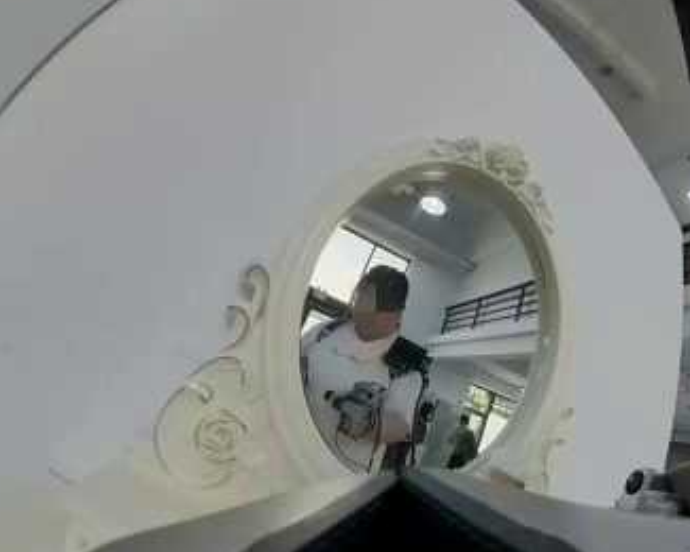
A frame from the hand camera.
line length pixel (618, 132) to pixel (306, 287) (millimeters) = 1245
camera-to-pixel (584, 459) distance (millimeters) = 482
camera depth of pixel (304, 113) (millimeters) = 567
lens-to-pixel (561, 281) distance (millimeters) = 548
